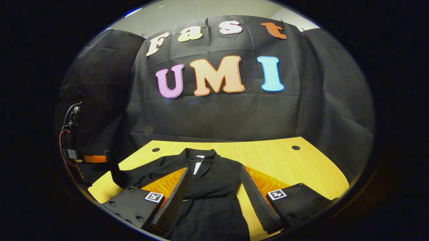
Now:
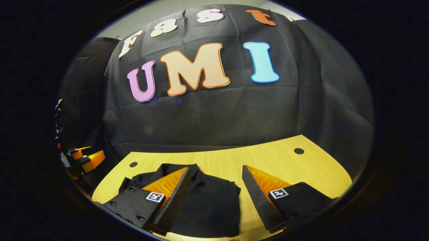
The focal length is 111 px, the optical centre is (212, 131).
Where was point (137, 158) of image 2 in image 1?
[158, 145]
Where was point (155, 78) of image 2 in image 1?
[183, 79]
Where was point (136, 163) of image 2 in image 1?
[158, 148]
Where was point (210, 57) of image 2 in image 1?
[230, 67]
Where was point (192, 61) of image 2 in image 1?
[216, 69]
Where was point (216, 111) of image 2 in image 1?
[231, 112]
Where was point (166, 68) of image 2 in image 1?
[194, 72]
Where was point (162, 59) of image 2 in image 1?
[191, 64]
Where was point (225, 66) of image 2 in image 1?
[242, 75]
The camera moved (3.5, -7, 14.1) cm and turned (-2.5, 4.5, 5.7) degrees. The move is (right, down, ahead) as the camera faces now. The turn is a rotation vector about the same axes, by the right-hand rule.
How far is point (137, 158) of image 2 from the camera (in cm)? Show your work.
Same point in image 1: (158, 145)
Lens distortion: too large to triangulate
Estimated depth: about 52.7 cm
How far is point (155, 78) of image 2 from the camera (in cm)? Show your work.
Same point in image 1: (183, 79)
Lens distortion: too large to triangulate
Estimated depth: about 55.3 cm
